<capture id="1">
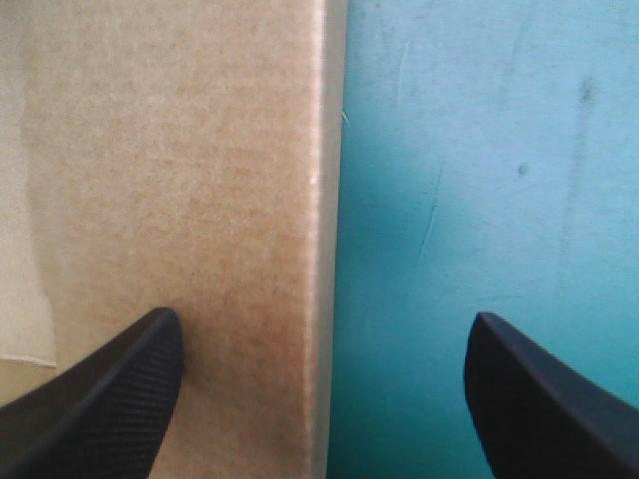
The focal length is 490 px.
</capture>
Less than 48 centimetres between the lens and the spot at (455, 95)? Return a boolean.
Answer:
true
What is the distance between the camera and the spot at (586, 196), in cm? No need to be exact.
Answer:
Close to 20 centimetres.
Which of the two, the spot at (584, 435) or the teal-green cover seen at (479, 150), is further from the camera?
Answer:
The teal-green cover seen at (479, 150) is more distant.
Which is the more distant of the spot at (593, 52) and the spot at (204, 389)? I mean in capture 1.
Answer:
Looks like the spot at (593, 52).
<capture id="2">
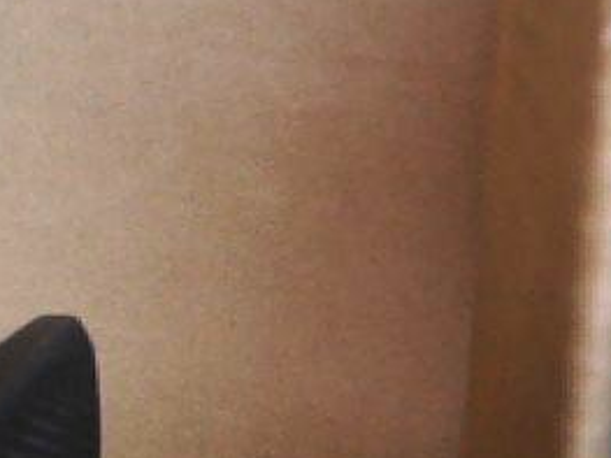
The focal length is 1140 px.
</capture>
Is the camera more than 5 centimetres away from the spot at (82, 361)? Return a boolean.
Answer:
true
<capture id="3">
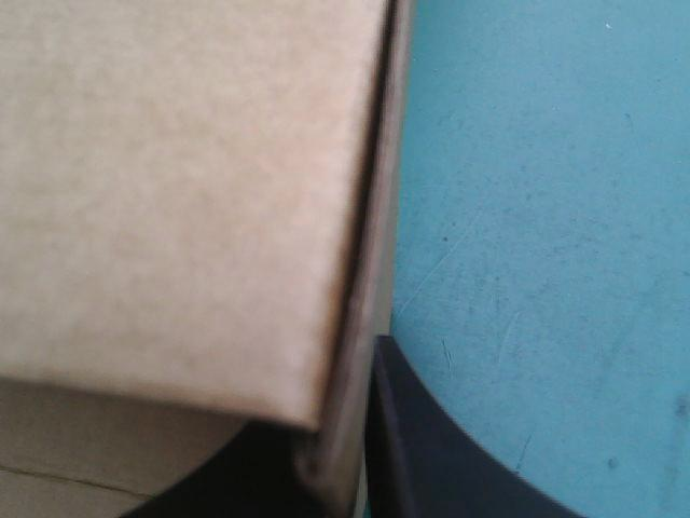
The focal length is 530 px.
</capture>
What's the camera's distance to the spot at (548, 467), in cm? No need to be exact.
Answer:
It's 22 centimetres away.
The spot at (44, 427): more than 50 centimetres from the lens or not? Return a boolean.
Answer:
false
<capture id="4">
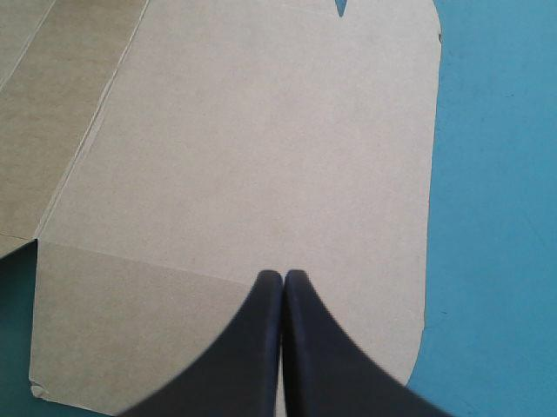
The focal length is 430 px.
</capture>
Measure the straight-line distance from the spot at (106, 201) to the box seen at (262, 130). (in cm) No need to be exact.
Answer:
Roughly 14 centimetres.
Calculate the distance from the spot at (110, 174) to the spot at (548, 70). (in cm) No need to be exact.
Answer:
Approximately 41 centimetres.
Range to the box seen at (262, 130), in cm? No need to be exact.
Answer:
37 centimetres.
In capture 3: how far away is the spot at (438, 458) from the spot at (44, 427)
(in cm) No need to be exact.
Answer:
Looks like 23 centimetres.
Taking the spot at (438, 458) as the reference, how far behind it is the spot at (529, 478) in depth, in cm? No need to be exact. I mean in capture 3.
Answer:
Estimated 14 centimetres.
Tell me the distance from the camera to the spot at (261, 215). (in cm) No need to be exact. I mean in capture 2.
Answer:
Approximately 18 centimetres.
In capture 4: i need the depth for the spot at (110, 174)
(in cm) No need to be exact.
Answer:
It's about 34 centimetres away.
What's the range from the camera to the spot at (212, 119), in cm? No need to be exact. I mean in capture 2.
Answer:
The spot at (212, 119) sits about 18 centimetres away.
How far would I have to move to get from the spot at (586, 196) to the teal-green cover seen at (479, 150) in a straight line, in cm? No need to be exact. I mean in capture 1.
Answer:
~5 centimetres
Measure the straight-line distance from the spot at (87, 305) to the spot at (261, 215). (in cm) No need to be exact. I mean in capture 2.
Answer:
Roughly 3 centimetres in a straight line.
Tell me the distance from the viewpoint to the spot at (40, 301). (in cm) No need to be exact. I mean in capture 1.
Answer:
22 centimetres or so.
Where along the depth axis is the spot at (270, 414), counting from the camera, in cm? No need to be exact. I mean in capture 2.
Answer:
Approximately 19 centimetres.
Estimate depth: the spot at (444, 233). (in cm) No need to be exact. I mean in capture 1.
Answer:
Approximately 21 centimetres.
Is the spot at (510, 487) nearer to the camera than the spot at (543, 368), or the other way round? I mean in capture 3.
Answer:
That's the spot at (510, 487).
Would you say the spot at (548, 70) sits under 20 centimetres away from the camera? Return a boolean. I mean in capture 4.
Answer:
false
